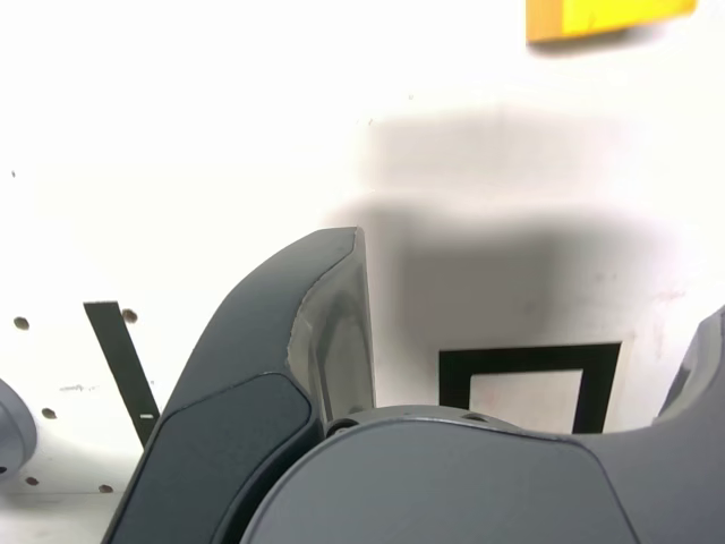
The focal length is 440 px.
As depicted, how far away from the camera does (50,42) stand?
0.184 meters

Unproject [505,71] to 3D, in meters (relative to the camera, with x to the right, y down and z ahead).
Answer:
(0.061, -0.083, 0.181)

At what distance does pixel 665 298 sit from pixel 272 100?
0.214 meters

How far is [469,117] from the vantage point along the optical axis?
0.189 m

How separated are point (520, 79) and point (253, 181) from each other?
0.408 ft

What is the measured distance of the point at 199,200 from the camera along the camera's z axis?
0.691 ft

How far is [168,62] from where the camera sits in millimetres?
185

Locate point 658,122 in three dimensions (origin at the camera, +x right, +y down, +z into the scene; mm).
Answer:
(128, -64, 187)

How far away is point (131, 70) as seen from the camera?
187 millimetres

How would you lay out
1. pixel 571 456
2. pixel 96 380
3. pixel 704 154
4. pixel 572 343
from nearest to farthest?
pixel 571 456 < pixel 704 154 < pixel 572 343 < pixel 96 380

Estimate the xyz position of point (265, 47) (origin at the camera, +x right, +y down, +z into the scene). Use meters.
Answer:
(-0.038, -0.093, 0.181)

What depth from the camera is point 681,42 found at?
0.571 ft

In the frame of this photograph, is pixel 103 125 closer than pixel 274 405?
No

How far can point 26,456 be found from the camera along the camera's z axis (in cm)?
28.2

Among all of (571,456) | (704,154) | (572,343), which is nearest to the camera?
(571,456)

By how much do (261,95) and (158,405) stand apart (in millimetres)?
193

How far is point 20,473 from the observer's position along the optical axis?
300 mm

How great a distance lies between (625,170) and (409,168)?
0.317 feet

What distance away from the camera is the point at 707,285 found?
0.218 meters

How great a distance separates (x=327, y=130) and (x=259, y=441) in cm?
15.6

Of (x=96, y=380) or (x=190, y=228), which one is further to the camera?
(x=96, y=380)

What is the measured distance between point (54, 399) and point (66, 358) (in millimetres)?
36
